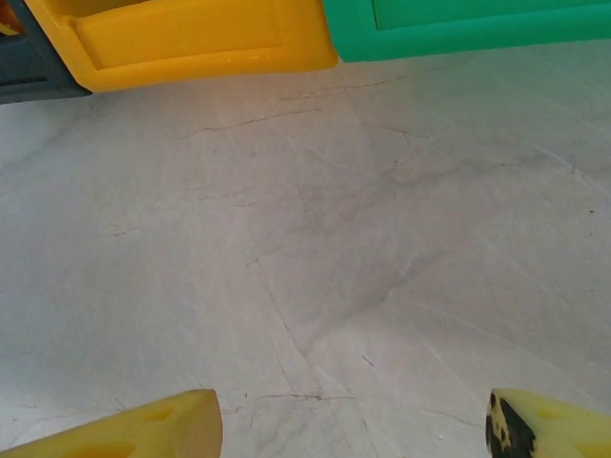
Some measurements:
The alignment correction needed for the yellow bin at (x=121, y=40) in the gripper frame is nine centimetres to the left and six centimetres up.
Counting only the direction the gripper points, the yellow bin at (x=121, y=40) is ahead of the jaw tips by thirteen centimetres.
